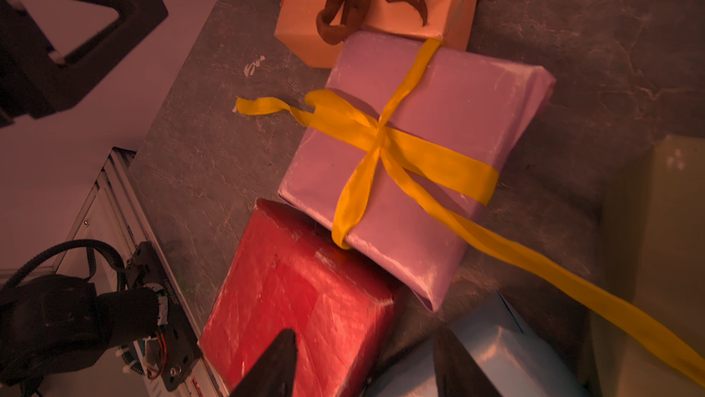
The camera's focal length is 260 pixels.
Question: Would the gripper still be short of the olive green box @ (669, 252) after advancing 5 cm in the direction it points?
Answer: no

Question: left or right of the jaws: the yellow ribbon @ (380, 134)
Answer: right

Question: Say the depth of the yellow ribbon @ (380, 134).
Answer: 16.6 cm

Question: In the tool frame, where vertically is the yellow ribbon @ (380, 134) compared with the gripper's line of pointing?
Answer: up: 4.6 cm

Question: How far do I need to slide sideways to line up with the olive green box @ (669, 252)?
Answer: right: 14.1 cm

